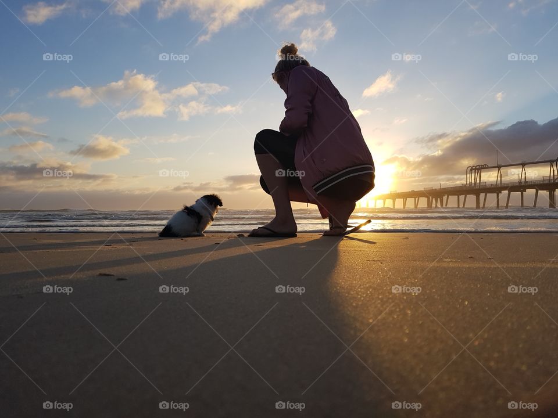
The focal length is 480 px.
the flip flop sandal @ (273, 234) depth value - 243.4 centimetres
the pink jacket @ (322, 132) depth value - 215.8 centimetres
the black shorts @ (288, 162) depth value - 239.2 centimetres
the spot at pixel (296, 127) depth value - 214.8 centimetres
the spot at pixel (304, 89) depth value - 214.1 centimetres
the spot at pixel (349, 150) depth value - 212.2 centimetres
